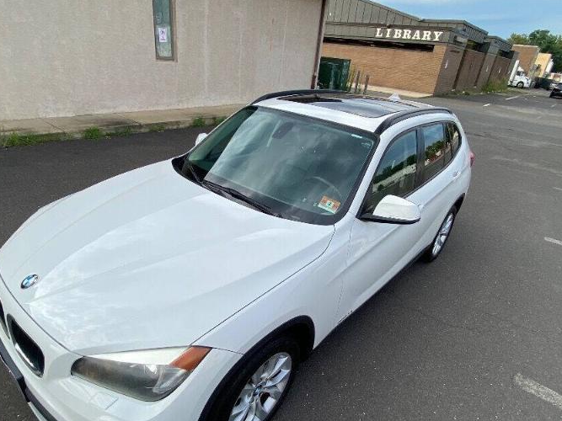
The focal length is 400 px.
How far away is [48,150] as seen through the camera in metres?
6.52

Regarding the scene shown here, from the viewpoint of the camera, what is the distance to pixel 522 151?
11.7 meters

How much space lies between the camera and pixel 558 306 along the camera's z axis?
387 centimetres

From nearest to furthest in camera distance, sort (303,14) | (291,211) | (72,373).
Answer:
(72,373)
(291,211)
(303,14)

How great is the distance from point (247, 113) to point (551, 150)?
39.9 ft

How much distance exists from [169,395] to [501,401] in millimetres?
2294

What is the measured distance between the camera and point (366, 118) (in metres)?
3.01

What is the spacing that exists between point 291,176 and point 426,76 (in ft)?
91.6

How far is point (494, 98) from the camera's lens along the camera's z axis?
106 ft

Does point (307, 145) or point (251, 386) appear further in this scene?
point (307, 145)

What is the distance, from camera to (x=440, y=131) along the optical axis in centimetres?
392

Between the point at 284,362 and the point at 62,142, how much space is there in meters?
6.43

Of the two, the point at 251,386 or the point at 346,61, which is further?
the point at 346,61

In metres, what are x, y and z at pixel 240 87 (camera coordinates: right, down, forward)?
(-1.18, -3.52, 11.85)

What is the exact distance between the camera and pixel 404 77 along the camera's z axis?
28.4 m

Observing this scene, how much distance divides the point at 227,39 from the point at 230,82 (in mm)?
1105

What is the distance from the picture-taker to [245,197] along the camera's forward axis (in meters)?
2.61

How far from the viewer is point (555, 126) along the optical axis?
18417 millimetres

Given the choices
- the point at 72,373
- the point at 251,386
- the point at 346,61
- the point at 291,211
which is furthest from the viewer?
the point at 346,61

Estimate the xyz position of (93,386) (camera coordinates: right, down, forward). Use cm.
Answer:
(-79, 74, 161)

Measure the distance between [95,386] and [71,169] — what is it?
16.3 feet

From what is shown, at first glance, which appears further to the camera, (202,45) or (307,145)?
(202,45)

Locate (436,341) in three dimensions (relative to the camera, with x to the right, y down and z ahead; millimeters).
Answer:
(1249, 1058, 3168)
